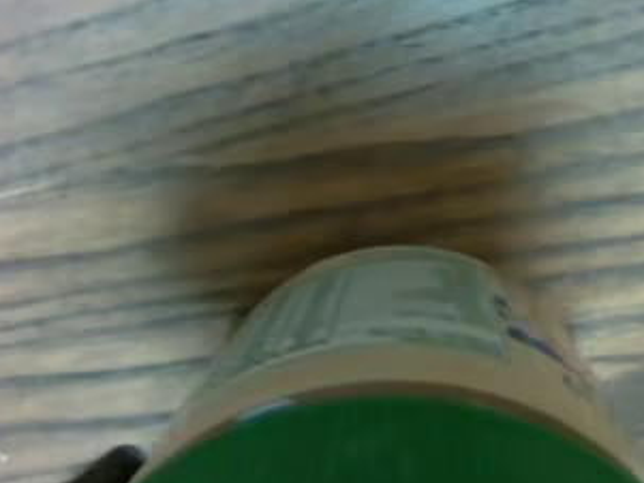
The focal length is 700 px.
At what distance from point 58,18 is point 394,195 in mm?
62

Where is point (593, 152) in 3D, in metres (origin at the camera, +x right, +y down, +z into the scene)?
(0.047, -0.015, 0.114)

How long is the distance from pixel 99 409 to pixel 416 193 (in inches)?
2.78

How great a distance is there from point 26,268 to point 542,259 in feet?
0.30

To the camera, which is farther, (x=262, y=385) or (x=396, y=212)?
(x=396, y=212)

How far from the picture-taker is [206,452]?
72 mm

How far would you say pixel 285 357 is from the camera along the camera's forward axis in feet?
0.28

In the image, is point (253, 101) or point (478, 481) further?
point (253, 101)

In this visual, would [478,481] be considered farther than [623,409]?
No

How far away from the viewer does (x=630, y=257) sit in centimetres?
11.7

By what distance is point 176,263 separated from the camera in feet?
0.42

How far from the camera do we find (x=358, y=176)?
0.393 ft

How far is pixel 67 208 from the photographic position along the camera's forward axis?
127mm

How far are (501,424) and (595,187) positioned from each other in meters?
0.06

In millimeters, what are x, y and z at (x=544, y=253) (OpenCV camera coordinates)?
(40, 2, 119)

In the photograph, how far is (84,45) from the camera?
120 millimetres

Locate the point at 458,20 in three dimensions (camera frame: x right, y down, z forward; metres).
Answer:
(0.023, -0.037, 0.113)

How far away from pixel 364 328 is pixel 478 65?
5.2 cm

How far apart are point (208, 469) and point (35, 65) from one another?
0.08m

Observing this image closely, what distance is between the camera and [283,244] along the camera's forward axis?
0.406 ft

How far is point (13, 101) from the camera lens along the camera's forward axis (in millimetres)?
124
